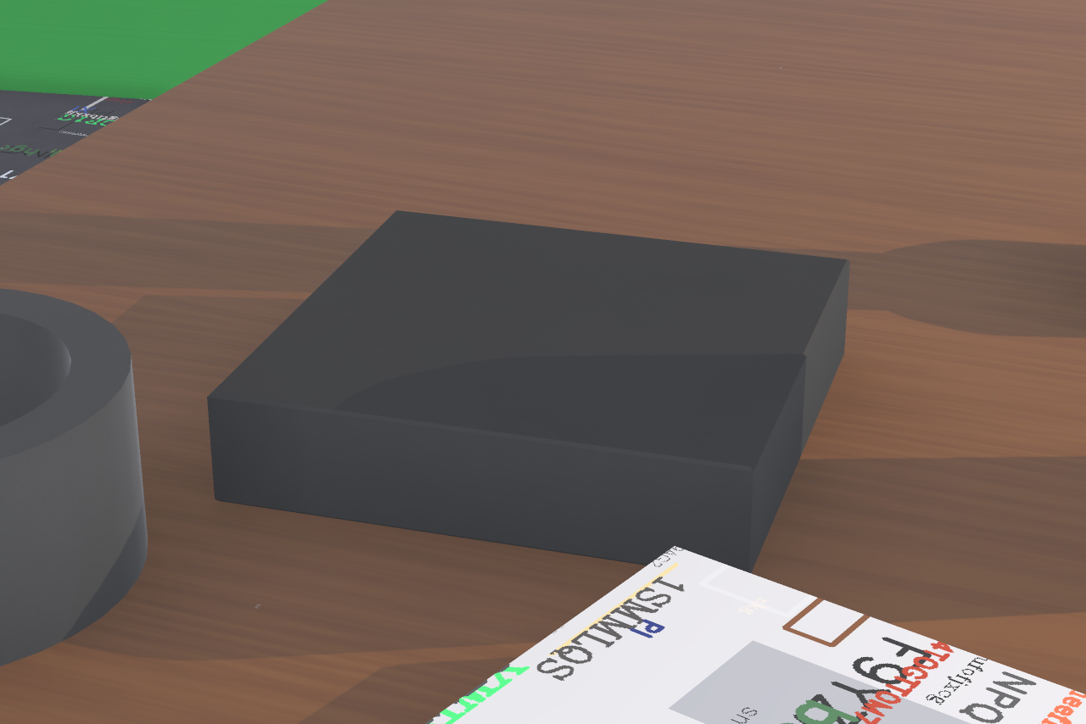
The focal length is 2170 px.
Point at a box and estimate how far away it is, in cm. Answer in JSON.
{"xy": [540, 389], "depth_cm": 51.8}
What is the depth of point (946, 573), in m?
0.497
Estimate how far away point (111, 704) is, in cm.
44.9
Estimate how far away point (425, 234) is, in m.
0.609
